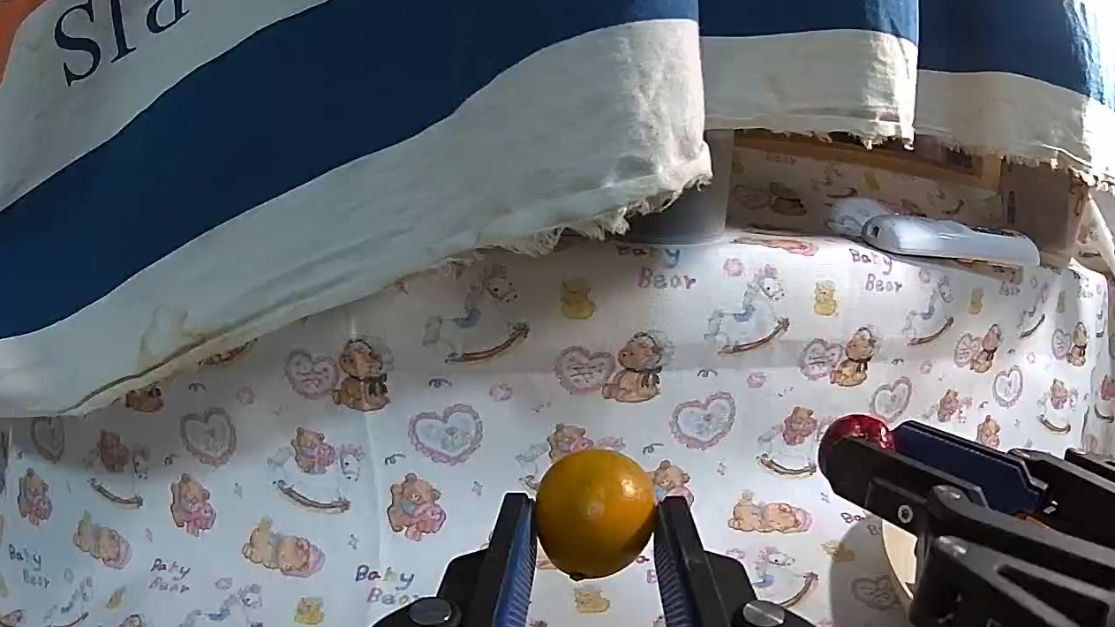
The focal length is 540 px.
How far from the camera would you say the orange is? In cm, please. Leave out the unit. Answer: 11.1
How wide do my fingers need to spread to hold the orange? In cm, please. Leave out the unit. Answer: 2.6
